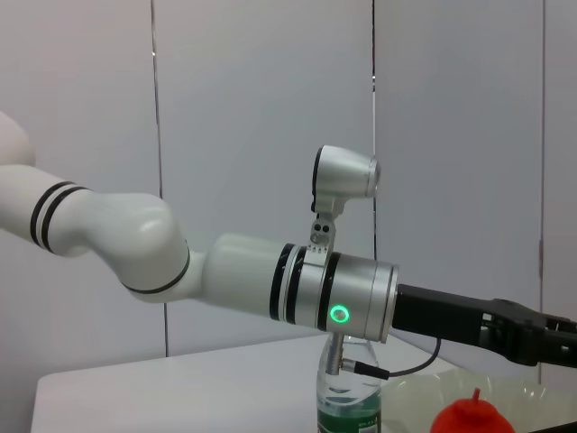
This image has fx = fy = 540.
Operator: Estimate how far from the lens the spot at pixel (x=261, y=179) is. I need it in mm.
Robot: about 971 mm
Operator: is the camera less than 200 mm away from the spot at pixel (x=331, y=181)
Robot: no
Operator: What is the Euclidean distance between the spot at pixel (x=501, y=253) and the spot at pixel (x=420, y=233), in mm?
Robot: about 188 mm
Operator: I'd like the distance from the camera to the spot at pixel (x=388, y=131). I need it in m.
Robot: about 1.003 m
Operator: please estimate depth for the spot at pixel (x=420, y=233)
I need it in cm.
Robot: about 92.8 cm
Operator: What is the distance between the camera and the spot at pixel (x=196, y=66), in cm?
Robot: about 91.4 cm
